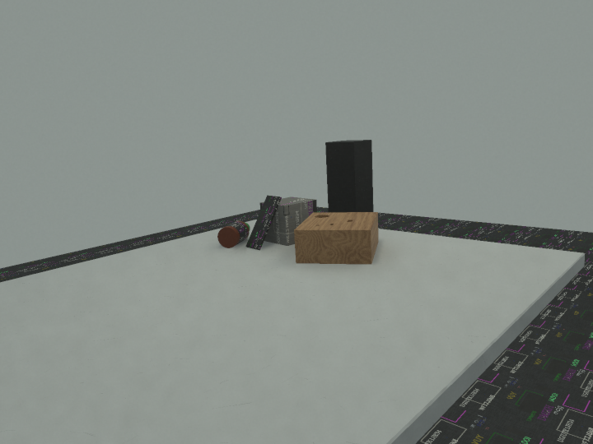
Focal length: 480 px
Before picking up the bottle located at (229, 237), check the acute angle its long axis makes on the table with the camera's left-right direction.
74 degrees
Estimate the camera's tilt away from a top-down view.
79 degrees
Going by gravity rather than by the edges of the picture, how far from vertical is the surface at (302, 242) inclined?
0 degrees
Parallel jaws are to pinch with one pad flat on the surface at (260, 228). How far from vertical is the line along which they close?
56 degrees
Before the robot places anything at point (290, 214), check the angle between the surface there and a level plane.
90 degrees
